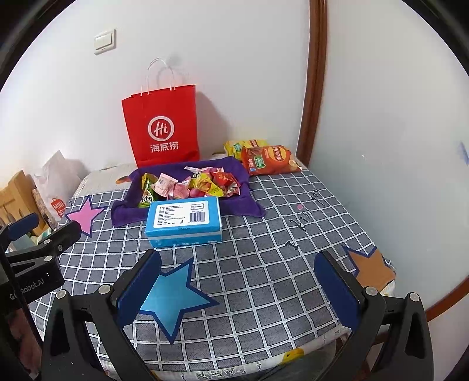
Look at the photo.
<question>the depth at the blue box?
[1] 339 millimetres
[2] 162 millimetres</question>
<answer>1</answer>
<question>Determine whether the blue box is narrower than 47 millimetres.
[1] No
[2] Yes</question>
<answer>1</answer>
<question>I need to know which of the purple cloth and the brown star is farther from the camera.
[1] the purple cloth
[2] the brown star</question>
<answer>1</answer>
